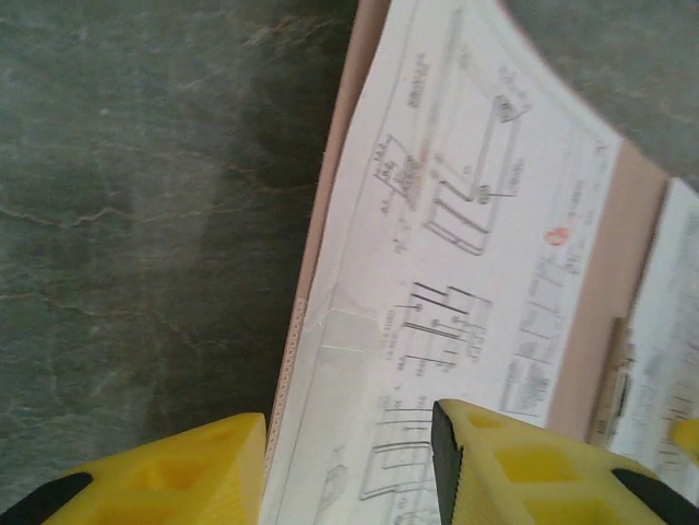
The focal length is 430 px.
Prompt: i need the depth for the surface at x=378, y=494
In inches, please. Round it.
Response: Approximately 7 in.

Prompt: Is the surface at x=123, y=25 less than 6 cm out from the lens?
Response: no

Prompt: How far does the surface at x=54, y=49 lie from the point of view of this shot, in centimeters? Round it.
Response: Depth: 11 cm.

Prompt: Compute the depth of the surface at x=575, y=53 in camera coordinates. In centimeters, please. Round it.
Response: Estimated at 23 cm.

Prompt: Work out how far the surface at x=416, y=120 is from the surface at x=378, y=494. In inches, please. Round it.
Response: approx 6 in

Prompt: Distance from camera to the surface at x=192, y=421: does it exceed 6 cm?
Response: yes

